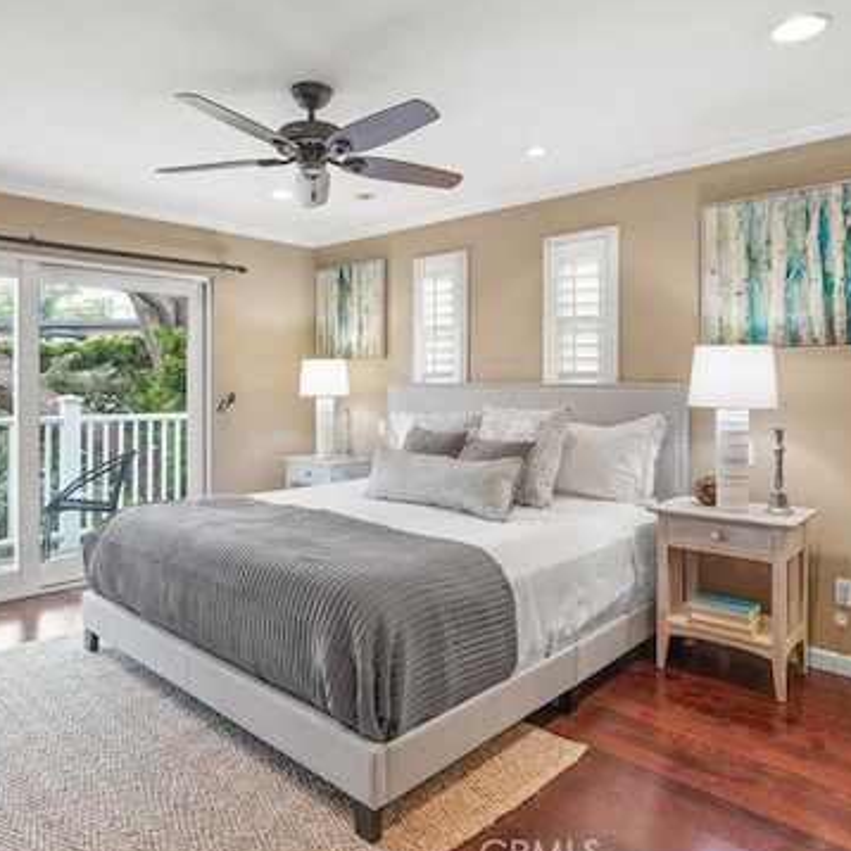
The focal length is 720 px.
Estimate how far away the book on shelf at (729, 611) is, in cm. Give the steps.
Endpoints: (688, 600), (760, 616)
Real size ≈ 32.6 cm
Size in the image = √((760 - 688)² + (616 - 600)²) = 74 px
Distance = focal length · real size / size in the image = 720 · 32.6 / 74 = 317.2 cm
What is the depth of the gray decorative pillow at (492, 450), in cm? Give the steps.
Endpoints: (462, 448), (531, 452)
Real size ≈ 34.2 cm
Size in the image = √((531 - 462)² + (452 - 448)²) = 69 px
Distance = focal length · real size / size in the image = 720 · 34.2 / 69 = 356.9 cm
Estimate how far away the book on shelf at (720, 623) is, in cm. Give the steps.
Endpoints: (688, 622), (761, 627)
Real size ≈ 31.9 cm
Size in the image = √((761 - 688)² + (627 - 622)²) = 73 px
Distance = focal length · real size / size in the image = 720 · 31.9 / 73 = 314.6 cm
